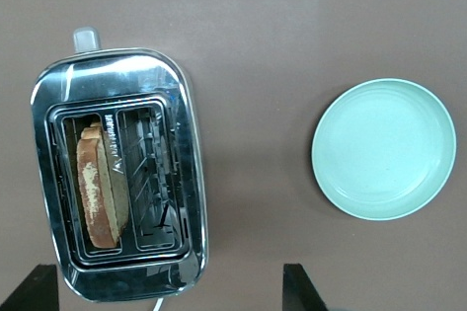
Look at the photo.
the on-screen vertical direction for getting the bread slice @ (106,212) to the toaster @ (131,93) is up
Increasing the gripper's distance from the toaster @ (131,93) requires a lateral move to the right.
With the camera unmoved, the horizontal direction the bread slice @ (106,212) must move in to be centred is right.
